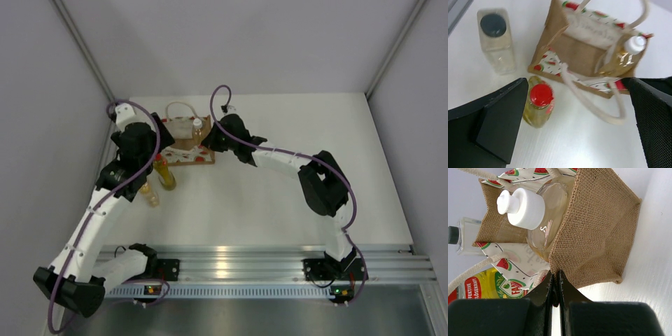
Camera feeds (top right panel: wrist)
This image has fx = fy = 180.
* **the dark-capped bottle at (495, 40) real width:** 0.046 metres
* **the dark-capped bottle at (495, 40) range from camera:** 0.271 metres
